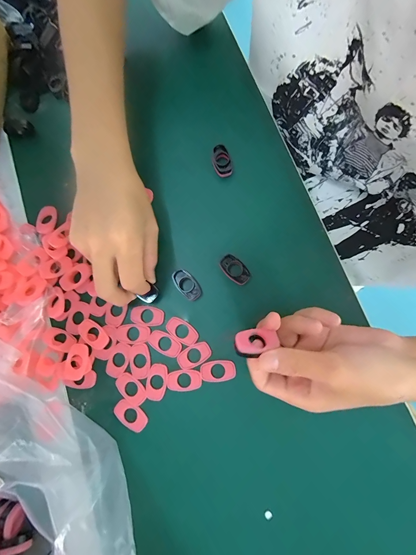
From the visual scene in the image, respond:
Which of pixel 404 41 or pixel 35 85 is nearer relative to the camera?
pixel 404 41

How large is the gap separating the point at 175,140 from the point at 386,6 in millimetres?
210

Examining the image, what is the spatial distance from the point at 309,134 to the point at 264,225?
0.118 meters

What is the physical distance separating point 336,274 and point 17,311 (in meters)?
0.310

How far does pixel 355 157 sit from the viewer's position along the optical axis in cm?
29.5

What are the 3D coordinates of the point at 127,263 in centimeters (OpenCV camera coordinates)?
(-6.3, -1.1, 20.4)

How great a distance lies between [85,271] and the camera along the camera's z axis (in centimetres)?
26.5

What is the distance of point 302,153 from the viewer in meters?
0.320

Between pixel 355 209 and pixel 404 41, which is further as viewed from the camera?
pixel 355 209

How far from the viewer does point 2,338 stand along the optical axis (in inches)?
9.70

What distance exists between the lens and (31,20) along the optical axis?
319 millimetres

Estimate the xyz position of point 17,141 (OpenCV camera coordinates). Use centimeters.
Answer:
(-22.5, -16.1, 30.8)

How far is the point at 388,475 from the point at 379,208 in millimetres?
413

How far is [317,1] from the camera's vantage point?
20.4 centimetres

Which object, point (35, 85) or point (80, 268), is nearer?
point (80, 268)

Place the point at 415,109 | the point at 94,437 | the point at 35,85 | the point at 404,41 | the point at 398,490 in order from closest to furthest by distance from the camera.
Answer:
the point at 404,41 < the point at 415,109 < the point at 94,437 < the point at 35,85 < the point at 398,490

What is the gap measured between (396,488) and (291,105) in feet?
1.810

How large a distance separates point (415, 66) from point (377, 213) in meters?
0.178

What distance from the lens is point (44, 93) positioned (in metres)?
0.315

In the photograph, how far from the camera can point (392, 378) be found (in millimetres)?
172

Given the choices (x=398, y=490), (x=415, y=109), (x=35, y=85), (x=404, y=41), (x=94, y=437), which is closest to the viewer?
(x=404, y=41)

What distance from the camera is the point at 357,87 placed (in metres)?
0.238

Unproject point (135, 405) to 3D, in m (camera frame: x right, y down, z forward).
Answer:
(-0.068, 0.119, 0.242)
